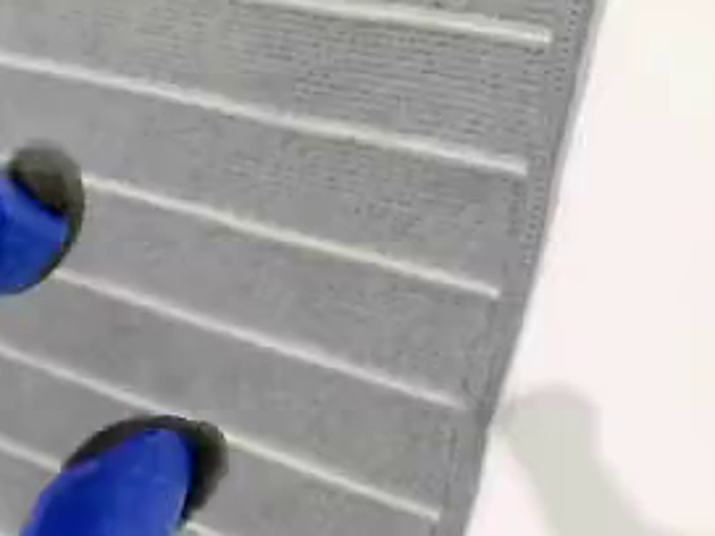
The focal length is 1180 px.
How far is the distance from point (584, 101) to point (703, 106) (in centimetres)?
2.2

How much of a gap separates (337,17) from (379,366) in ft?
0.244

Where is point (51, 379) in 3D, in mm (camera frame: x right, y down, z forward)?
(-76, 28, 290)

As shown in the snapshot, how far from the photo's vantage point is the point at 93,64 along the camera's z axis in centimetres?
28.5

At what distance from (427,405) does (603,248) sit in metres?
0.048

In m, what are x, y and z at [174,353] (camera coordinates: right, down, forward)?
(-0.042, 0.020, 0.273)

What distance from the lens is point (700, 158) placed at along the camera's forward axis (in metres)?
0.222

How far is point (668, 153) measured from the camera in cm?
22.5

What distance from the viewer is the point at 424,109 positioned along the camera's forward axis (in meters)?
0.246

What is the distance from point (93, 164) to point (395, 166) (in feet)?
0.267

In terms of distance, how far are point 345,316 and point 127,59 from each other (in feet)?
0.274

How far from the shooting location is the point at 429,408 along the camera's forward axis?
0.245m

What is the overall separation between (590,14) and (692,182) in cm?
3.7

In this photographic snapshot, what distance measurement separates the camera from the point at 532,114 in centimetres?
23.5

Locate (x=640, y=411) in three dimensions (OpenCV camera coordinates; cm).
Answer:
(5.3, 2.7, 22.7)

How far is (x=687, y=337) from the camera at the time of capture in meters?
0.223

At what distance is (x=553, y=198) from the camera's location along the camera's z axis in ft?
0.772

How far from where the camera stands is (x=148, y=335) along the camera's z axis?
10.89 inches
